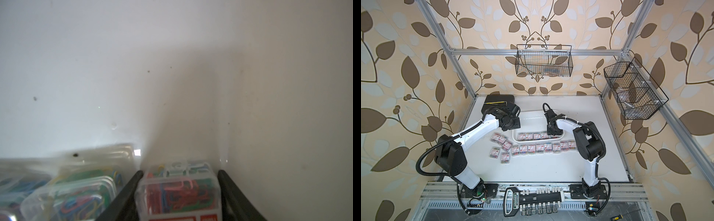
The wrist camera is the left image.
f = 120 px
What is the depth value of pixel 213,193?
The camera sees pixel 213,193 at a depth of 2.7 in.
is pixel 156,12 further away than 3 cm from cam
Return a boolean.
True
